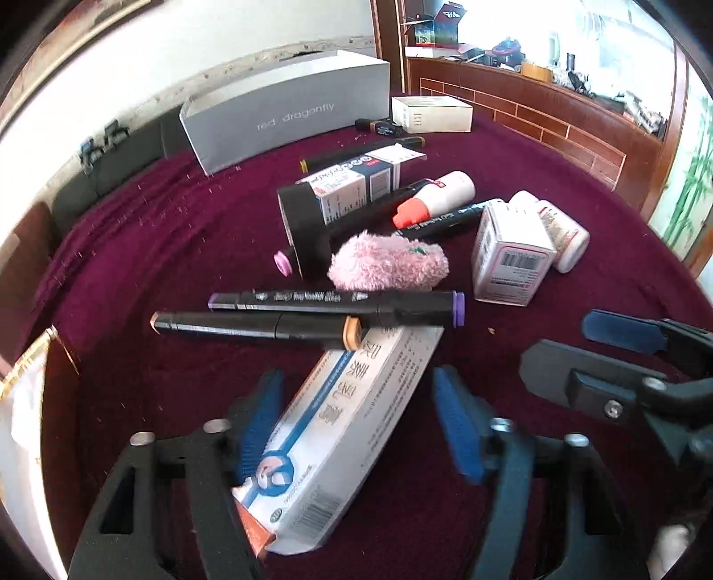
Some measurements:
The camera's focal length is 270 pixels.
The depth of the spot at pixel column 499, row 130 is 0.318 m.
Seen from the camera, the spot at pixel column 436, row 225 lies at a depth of 0.169 m.
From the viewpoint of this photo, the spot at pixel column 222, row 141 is 0.274 m away.
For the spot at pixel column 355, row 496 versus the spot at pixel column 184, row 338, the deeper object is the spot at pixel column 184, row 338.
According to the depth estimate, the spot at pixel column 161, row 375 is 0.134 m from the camera.
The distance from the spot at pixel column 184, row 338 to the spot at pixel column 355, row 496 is 0.136 m.
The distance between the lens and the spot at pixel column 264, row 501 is 0.077 m.
